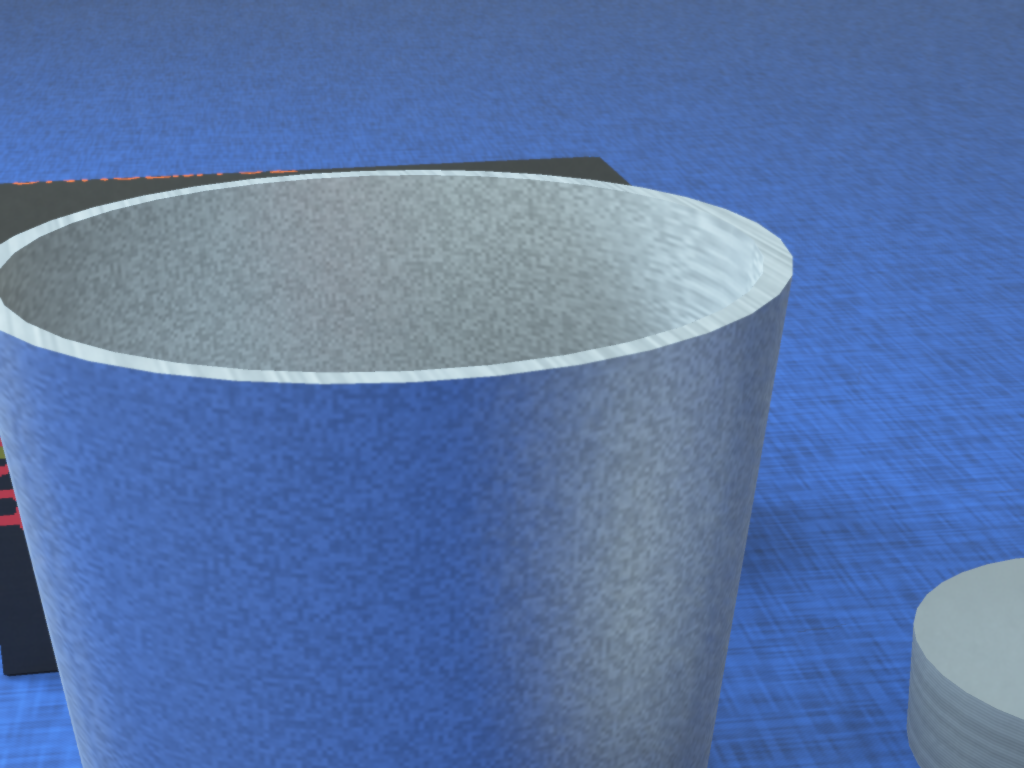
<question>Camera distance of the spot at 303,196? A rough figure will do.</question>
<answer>9 inches</answer>
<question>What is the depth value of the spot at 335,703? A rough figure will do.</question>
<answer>7 inches</answer>
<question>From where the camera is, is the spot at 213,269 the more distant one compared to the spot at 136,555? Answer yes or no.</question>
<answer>yes</answer>
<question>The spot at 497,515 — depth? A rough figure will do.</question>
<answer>6 inches</answer>
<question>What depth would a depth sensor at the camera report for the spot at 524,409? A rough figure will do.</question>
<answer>6 inches</answer>
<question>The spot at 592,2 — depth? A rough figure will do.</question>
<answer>49 inches</answer>
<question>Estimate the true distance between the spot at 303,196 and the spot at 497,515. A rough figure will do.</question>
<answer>3 inches</answer>
